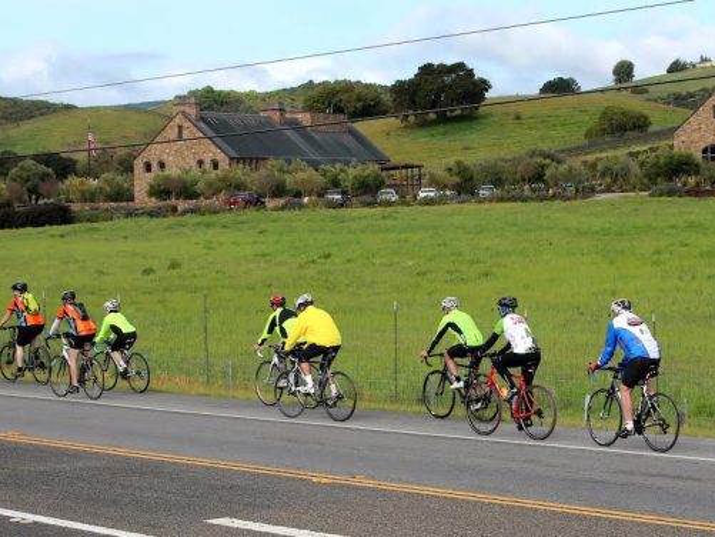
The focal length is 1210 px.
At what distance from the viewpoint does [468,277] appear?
39198 mm

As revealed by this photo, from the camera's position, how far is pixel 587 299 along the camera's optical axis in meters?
33.4

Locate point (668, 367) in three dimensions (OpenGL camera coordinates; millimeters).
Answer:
(6025, -1921, -23267)

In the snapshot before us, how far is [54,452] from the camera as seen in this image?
1504cm

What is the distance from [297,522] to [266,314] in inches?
957

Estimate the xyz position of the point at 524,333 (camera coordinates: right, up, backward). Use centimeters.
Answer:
(221, -86, -1594)

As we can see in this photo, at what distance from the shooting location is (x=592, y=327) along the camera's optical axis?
29.0 metres

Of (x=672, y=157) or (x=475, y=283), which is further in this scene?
(x=672, y=157)

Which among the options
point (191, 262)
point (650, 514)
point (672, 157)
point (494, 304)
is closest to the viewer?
point (650, 514)

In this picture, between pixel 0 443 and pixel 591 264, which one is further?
pixel 591 264

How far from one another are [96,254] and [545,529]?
47.0 meters

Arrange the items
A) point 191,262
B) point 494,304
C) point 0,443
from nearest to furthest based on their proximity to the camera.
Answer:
point 0,443 → point 494,304 → point 191,262

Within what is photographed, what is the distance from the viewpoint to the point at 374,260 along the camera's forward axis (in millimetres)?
44843

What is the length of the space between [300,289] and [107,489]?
89.8ft

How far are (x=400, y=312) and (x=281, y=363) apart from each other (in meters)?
14.4

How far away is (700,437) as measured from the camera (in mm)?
16131

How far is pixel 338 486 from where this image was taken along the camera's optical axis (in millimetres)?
12471

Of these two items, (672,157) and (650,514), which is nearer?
(650,514)

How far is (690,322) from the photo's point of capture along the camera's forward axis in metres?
29.1

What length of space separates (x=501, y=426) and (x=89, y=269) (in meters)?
34.9

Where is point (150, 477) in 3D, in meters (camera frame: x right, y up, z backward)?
(-2.23, -2.25, -13.09)

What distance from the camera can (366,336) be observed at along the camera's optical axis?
29.7 meters

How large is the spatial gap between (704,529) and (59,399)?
14.3 m
